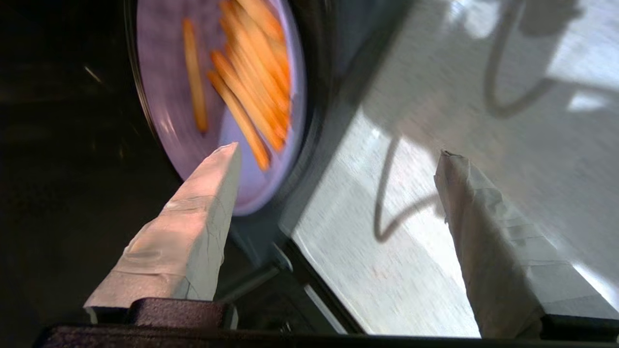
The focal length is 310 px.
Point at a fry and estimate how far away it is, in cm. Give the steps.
Position in the image: (192, 63)
Edges: (185, 18), (203, 132)
Size in the image = √((203 − 185)² + (132 − 18)²) = 115 px
True size ≈ 9.3 cm
Distance = focal length × true size ÷ size in the image = 310 × 9.3 ÷ 115 = 25.1 cm
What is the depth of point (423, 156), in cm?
22.8
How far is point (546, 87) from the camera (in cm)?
17.2
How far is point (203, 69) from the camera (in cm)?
25.8
